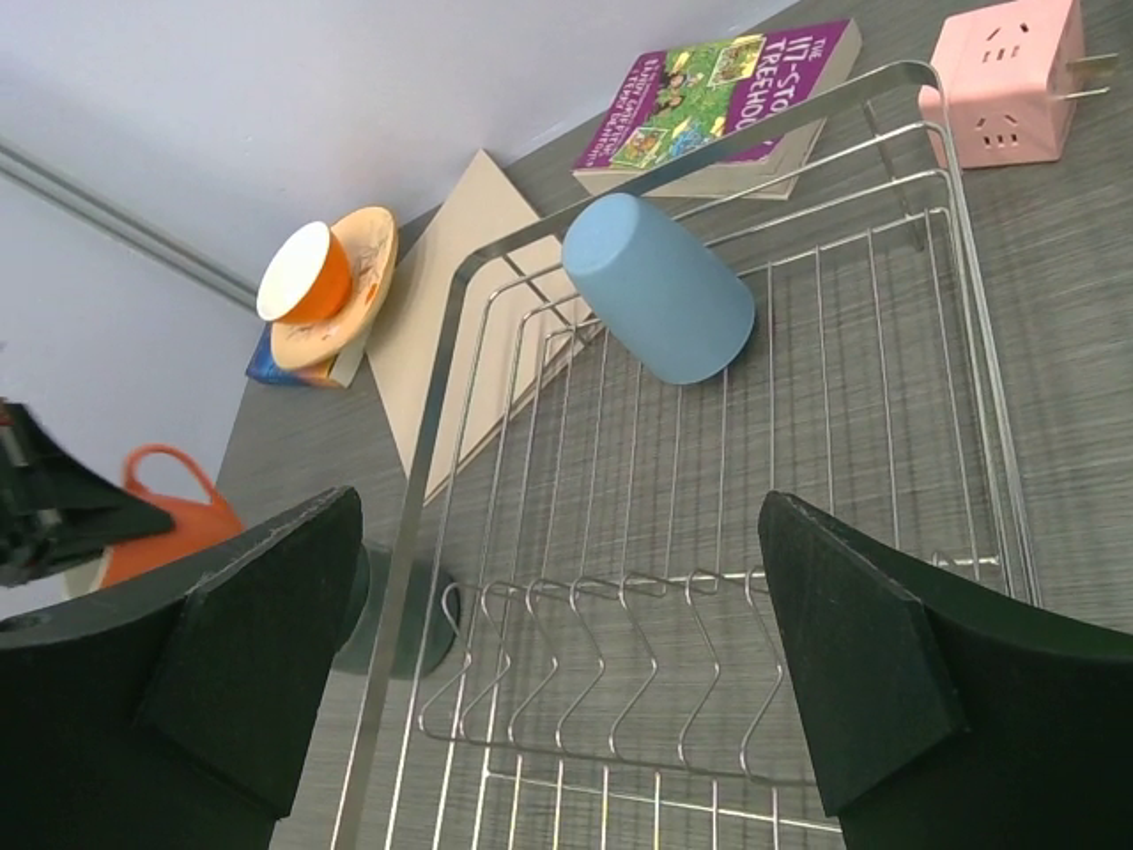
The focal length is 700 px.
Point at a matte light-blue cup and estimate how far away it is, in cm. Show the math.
Pixel: (666, 296)
Edges: (583, 213), (731, 361)
Size in pixels = sqrt((731 - 583)**2 + (361 - 213)**2) = 209 px
Actual size ~ 11.8 cm
Distance from the camera = focal length * actual size / size in pixels = 700 * 11.8 / 209 = 39.5 cm
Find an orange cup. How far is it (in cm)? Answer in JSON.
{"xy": [305, 287], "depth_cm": 68.1}
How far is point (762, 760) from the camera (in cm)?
33.5
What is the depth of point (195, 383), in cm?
87.4
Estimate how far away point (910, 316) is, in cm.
37.9
